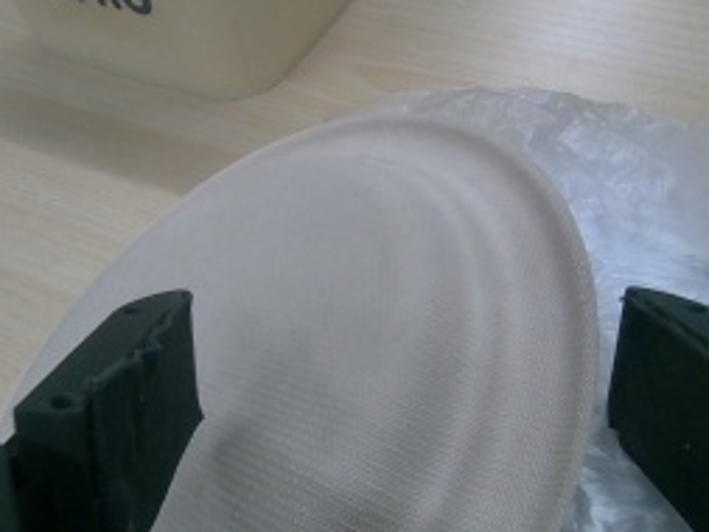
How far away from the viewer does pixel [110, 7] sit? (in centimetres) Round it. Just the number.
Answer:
24
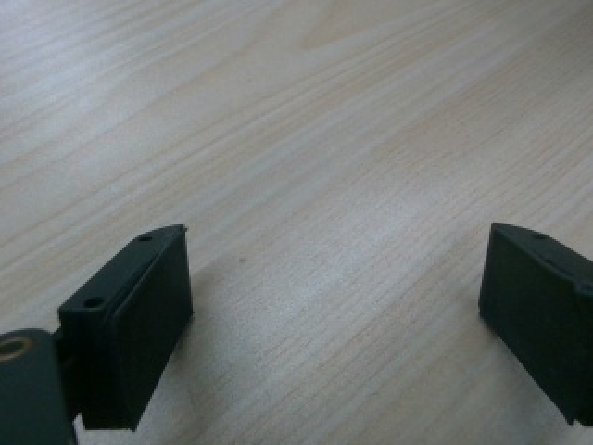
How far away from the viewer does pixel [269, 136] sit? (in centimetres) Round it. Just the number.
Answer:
14
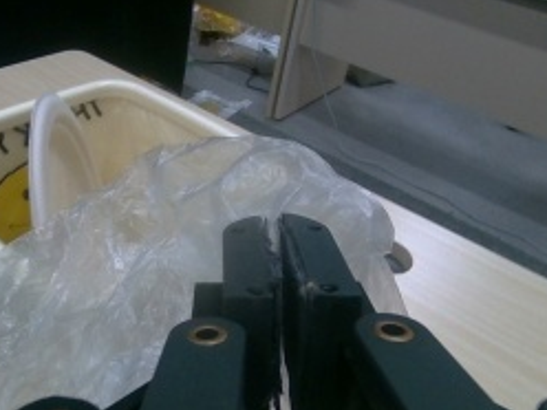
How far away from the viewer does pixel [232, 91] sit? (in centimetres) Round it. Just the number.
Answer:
211
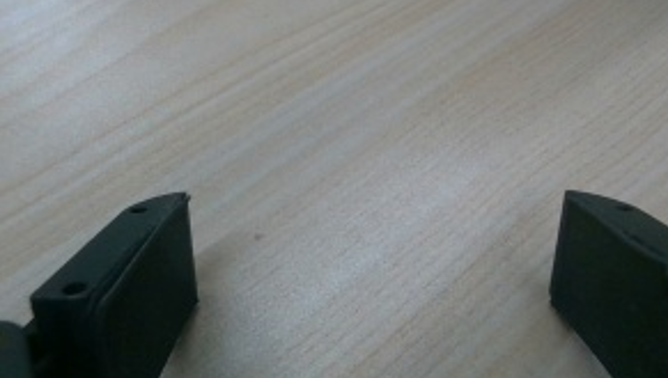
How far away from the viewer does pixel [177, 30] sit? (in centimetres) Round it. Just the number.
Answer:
15
